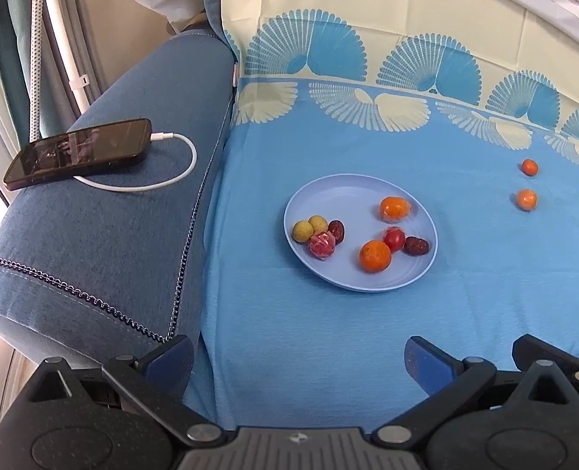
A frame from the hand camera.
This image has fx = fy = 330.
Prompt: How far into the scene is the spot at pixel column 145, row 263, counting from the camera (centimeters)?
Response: The spot at pixel column 145, row 263 sits about 25.8 cm away.

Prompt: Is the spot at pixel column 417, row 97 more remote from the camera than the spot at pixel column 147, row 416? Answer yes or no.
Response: yes

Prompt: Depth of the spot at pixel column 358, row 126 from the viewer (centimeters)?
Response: Approximately 60.5 cm.

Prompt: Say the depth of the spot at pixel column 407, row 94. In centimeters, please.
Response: Around 67.3 cm.

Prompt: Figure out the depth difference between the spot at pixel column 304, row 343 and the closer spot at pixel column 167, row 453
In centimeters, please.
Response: It's 27.1 cm deeper.

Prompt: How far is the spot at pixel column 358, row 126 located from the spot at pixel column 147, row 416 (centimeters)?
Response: Around 62.3 cm, point to point.

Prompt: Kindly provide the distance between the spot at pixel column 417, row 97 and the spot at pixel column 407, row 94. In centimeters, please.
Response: Around 2.5 cm, point to point.

